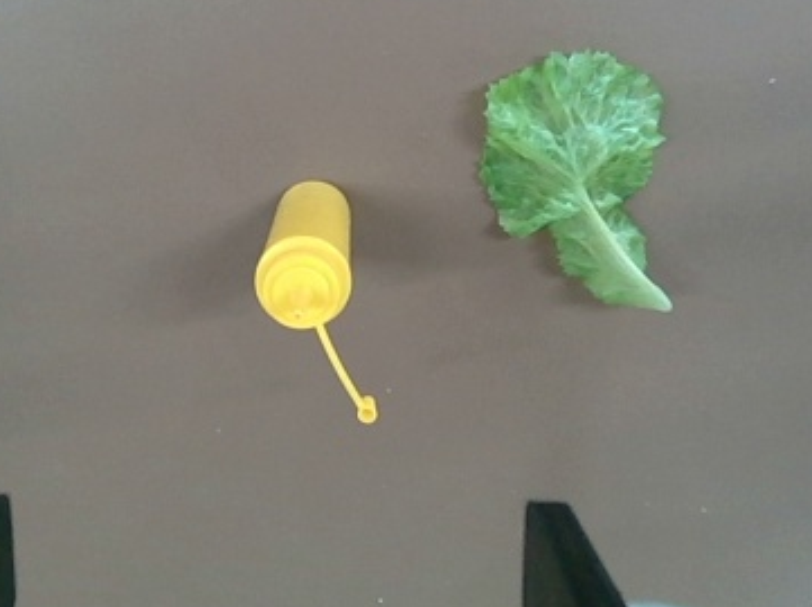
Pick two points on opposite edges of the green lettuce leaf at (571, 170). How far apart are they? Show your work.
Actual span: about 13.6 cm
Edge pixels: (567, 57), (576, 275)
Span in pixels = sqrt((576 - 567)^2 + (275 - 57)^2) = 218 px
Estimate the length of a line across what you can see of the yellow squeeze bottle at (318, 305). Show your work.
Actual span: about 3.9 cm
Edge pixels: (268, 312), (348, 301)
Span in pixels = sqrt((348 - 268)^2 + (312 - 301)^2) = 81 px
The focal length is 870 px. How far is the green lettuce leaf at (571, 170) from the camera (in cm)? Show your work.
Depth = focal length * actual span / span in pixels = 870 * 13.6 / 218 = 54.3 cm
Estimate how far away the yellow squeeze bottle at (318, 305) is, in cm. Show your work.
Depth = focal length * actual span / span in pixels = 870 * 3.9 / 81 = 41.9 cm
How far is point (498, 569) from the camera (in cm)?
62.9
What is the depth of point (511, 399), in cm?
59.4
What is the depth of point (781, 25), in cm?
52.4
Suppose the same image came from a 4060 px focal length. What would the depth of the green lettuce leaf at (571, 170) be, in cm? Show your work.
Depth = focal length * actual span / span in pixels = 4060 * 13.6 / 218 = 253.3 cm
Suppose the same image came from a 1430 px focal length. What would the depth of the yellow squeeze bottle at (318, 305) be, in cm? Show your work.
Depth = focal length * actual span / span in pixels = 1430 * 3.9 / 81 = 68.9 cm
